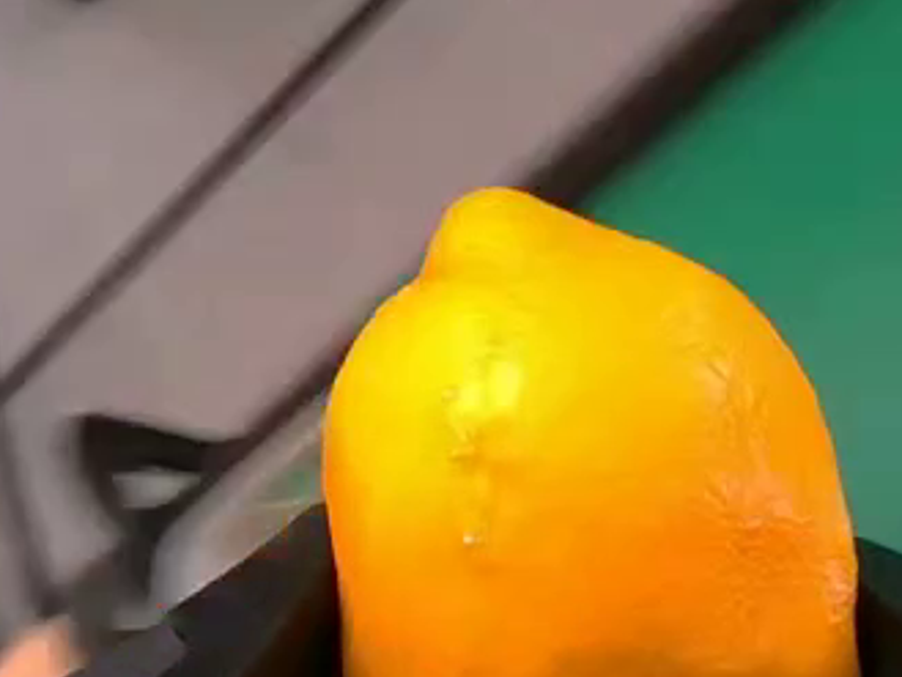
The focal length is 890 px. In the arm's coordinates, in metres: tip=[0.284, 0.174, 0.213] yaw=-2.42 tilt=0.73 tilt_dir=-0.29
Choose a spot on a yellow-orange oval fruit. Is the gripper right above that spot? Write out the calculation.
Yellow-orange oval fruit: at (588, 585)
Going straight down, the gripper lands at: (552, 559)
Offset right in the picture ~ 0.016 m
Offset up in the picture ~ -0.005 m
Picture right, in the arm's axes = (cos(yaw), sin(yaw)) = (cos(-2.42), sin(-2.42)) = (-0.751, -0.661)
Picture up, in the arm's axes = (-sin(yaw), cos(yaw)) = (0.661, -0.751)
Move = offset right * picture right + offset up * picture up = 0.016 * (-0.751, -0.661) + (-0.005) * (0.661, -0.751) = (-0.015, -0.007) m
New position = tip + move = (0.284, 0.174) + (-0.015, -0.007) = (0.269, 0.167) m
Distance to move = sqrt((-0.015)**2 + (-0.007)**2) = 0.017 m
Lined up (within 0.02 m)? 0.017 < 0.02, so yes
